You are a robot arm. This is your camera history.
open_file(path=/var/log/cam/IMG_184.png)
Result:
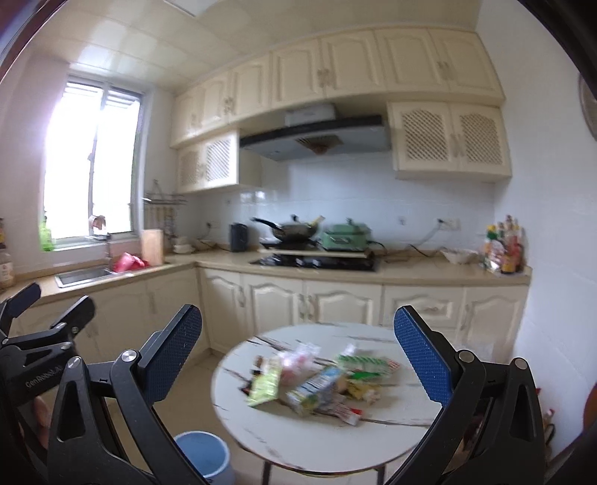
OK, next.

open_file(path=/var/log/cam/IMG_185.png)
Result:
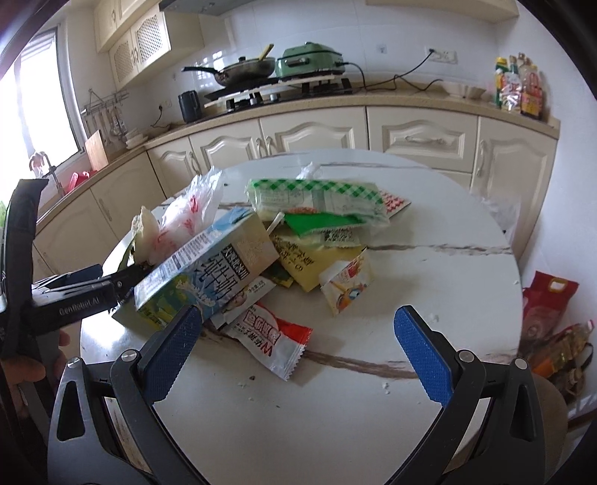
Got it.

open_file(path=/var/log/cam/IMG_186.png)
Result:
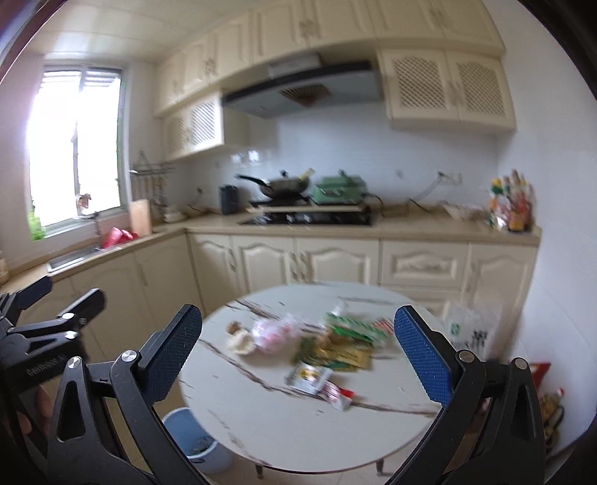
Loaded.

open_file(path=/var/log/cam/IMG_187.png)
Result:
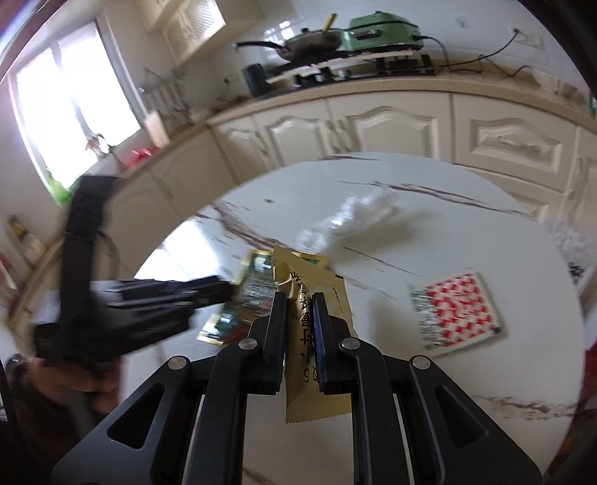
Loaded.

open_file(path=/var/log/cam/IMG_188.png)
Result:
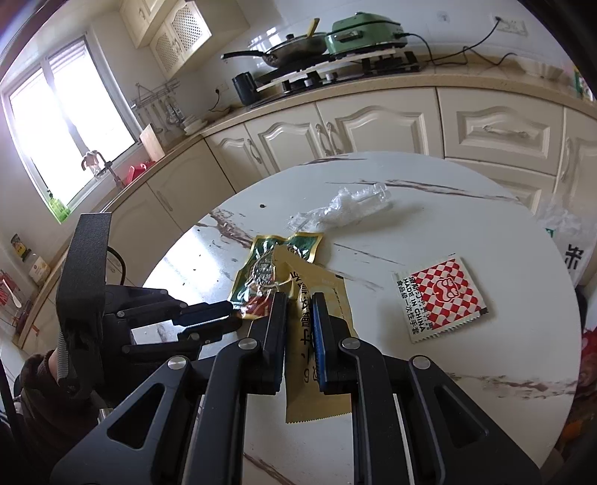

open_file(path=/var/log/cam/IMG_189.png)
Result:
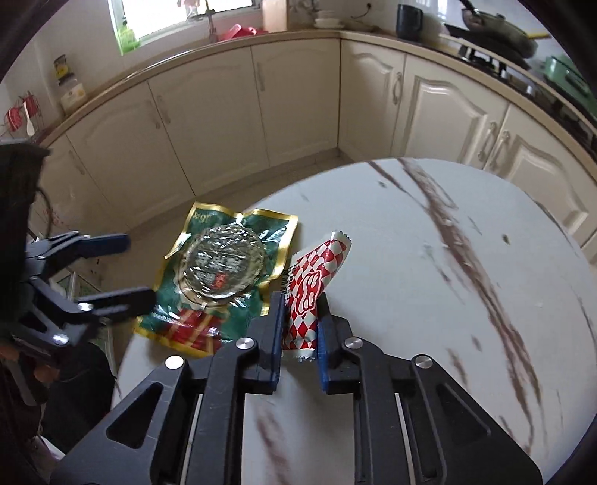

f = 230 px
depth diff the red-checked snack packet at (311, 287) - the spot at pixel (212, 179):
-95.1 cm.
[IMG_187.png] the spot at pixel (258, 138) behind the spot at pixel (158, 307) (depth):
87.5 cm.
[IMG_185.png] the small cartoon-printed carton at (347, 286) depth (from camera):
16.3 cm.
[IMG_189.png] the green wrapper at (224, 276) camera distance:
13.0 cm.
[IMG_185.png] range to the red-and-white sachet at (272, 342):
14.5 cm.
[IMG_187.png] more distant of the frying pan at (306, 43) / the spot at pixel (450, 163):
The frying pan at (306, 43).
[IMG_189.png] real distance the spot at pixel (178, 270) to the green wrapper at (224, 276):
3.3 cm.
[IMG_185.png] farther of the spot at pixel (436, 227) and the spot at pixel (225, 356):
The spot at pixel (436, 227).
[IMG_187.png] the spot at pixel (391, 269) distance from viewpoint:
18.4 cm.
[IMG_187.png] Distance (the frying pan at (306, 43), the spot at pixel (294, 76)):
20.3 cm.
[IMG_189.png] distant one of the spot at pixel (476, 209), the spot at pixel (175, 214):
The spot at pixel (175, 214).
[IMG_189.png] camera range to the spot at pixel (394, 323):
11.7 cm.
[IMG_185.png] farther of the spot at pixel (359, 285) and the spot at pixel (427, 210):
The spot at pixel (427, 210).
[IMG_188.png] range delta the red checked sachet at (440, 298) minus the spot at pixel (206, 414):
10.3 cm.
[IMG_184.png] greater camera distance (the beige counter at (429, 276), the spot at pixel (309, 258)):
The spot at pixel (309, 258).
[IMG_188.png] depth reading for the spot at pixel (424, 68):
50.0 cm.
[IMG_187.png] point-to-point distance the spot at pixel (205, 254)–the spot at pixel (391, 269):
22.7 cm.
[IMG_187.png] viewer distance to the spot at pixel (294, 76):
85.7 cm.
